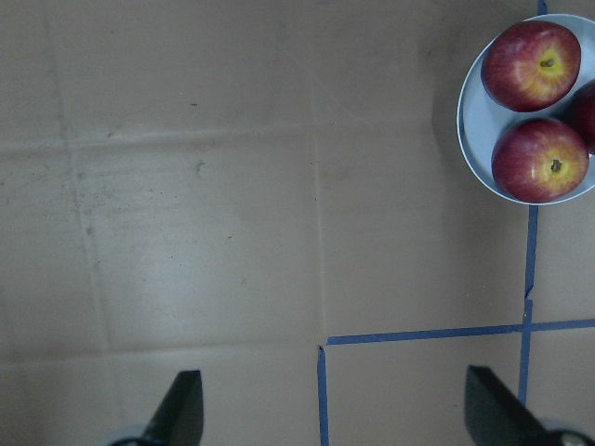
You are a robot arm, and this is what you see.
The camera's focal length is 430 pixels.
Q1. Quick sanity check: the spot at pixel (407, 21) more than 41 in out from the camera?
A1. no

Q2. Give me the direct distance from the spot at pixel (123, 320) to the spot at pixel (407, 21). Report lengths in inches. Just the number.
A2. 17.1

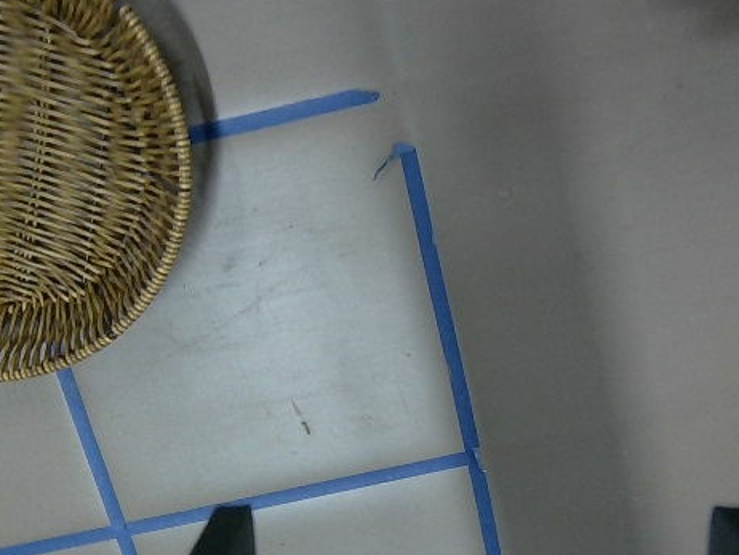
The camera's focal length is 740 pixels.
Q3. Quick sanity check: the spot at pixel (608, 173) more than 31 in out from the camera?
A3. no

Q4. Give me the direct distance from the spot at pixel (738, 480) to the spot at pixel (469, 528). Report lengths in inches. Just the number.
A4. 7.1

